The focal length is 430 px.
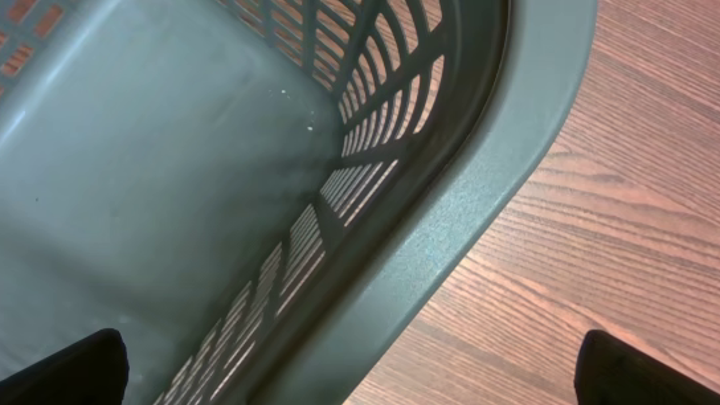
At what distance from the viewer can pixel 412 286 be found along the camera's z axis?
9.1cm

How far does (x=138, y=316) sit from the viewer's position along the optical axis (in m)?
0.360

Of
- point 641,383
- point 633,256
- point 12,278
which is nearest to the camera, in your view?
point 641,383

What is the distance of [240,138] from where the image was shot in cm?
36.1

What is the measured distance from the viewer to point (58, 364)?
2.95 inches

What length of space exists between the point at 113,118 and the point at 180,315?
0.176 meters

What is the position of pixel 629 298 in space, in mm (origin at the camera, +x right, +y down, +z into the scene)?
(244, 87, 395)

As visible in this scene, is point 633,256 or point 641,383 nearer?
point 641,383

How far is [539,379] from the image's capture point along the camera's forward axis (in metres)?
0.391

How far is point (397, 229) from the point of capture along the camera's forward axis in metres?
0.092

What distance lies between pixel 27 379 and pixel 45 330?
1.195 ft

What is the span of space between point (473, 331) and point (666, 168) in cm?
22.9

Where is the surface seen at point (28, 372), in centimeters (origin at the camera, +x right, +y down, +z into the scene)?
(-5.7, 2.9, 7.2)

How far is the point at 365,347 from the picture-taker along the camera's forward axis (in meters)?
0.091

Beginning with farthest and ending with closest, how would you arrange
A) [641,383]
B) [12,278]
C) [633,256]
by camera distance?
[633,256] → [12,278] → [641,383]

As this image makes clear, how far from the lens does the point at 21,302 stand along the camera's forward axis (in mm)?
352

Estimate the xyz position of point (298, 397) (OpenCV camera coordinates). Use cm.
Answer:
(-1.3, 4.1, 9.0)

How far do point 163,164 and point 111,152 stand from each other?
0.145ft

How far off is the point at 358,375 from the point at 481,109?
62 mm

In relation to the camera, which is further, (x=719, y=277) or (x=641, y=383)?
(x=719, y=277)

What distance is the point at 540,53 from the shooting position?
88 millimetres

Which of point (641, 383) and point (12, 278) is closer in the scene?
point (641, 383)

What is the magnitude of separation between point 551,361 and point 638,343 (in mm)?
83
